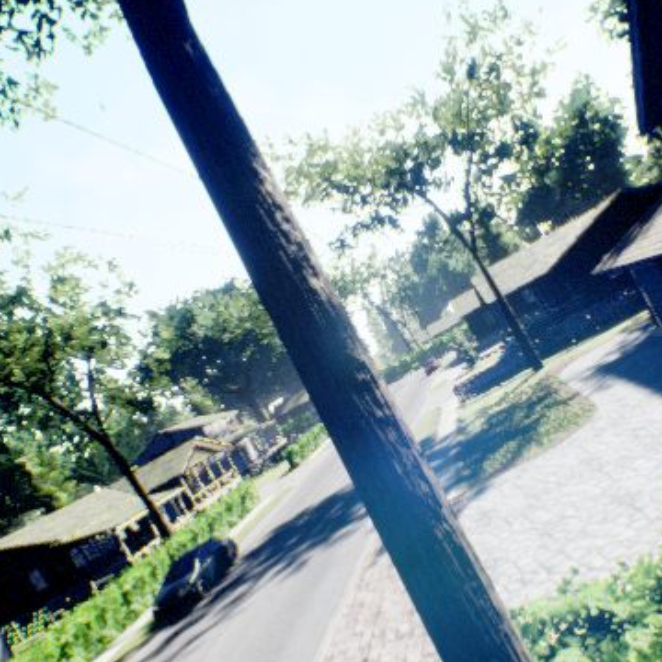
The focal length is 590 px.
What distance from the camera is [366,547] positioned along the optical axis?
17.5m

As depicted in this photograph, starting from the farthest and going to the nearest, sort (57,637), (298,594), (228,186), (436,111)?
(436,111)
(57,637)
(298,594)
(228,186)

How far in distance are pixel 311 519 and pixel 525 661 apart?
23.7m

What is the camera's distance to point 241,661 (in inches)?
567

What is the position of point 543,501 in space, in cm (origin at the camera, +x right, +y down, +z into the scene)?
(503, 402, 1310)

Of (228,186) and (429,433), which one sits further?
(429,433)

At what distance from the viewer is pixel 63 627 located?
22.8 metres

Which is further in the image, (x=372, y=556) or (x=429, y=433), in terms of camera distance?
(x=429, y=433)

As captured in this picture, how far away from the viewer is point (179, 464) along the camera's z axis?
5524 centimetres

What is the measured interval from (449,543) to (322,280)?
75.5 inches

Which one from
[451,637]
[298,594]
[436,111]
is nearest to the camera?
[451,637]

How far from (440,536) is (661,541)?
7.16 meters

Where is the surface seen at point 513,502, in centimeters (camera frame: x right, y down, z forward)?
(463, 434, 1408)

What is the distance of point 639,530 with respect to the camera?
941 centimetres

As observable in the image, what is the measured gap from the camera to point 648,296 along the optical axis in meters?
23.9

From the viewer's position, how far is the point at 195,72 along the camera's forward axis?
419 cm

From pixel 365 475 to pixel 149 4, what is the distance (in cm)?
339

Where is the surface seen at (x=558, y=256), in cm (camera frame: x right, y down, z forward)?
(1512, -489, 3740)

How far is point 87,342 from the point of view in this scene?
1319 inches

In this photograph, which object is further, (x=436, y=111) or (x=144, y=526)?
(x=144, y=526)

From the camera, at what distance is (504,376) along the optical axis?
3589 centimetres

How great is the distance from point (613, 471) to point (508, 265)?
3025 cm

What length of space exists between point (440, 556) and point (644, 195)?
3865 cm
